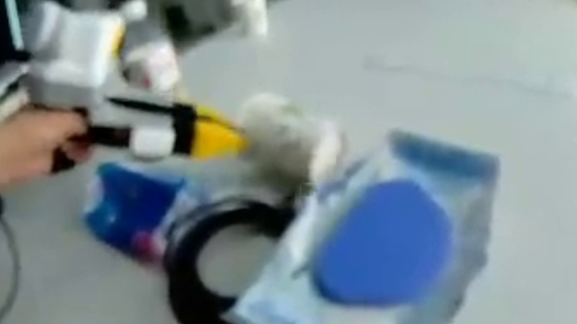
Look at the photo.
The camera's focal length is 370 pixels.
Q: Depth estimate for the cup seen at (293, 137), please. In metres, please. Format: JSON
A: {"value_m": 0.291}
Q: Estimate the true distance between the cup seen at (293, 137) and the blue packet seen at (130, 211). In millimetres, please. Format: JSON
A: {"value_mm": 172}
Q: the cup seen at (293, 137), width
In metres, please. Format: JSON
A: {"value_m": 0.056}
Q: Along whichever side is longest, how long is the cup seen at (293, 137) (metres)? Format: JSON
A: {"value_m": 0.094}
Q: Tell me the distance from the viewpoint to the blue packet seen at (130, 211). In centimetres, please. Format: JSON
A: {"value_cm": 33.0}
